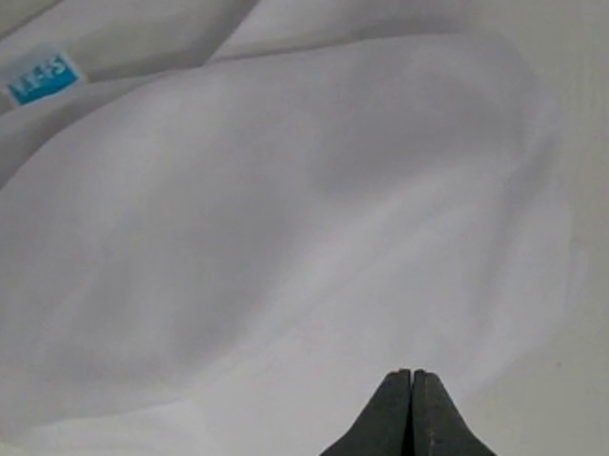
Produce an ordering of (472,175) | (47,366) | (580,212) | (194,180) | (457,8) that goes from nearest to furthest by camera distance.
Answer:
(47,366) < (194,180) < (472,175) < (457,8) < (580,212)

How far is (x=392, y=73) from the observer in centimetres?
25.8

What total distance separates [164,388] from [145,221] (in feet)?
0.163

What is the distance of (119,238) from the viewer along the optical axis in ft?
0.727

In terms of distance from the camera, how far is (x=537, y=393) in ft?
1.192

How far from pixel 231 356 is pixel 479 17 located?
17.6cm

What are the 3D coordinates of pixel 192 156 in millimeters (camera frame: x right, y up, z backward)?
(-34, 21, -236)

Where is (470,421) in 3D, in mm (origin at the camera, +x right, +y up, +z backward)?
(83, -97, -353)

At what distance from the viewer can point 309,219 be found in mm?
238

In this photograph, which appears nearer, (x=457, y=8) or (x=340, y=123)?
(x=340, y=123)

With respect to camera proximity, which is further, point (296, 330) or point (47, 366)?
point (296, 330)

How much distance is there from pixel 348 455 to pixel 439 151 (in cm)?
16.9

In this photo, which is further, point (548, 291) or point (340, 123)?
point (548, 291)

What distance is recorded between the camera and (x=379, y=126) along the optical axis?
25.0 cm

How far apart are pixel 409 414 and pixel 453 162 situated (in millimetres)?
153

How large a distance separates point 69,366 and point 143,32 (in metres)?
0.121

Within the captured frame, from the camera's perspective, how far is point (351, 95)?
0.255 m

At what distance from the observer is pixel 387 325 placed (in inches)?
10.86

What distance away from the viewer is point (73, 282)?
0.695ft

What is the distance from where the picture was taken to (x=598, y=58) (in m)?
0.327

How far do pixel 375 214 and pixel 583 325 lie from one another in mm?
180

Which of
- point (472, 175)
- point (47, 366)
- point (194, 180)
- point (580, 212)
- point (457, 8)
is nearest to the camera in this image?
point (47, 366)

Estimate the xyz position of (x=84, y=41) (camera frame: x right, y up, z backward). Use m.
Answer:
(-0.072, 0.061, -0.262)
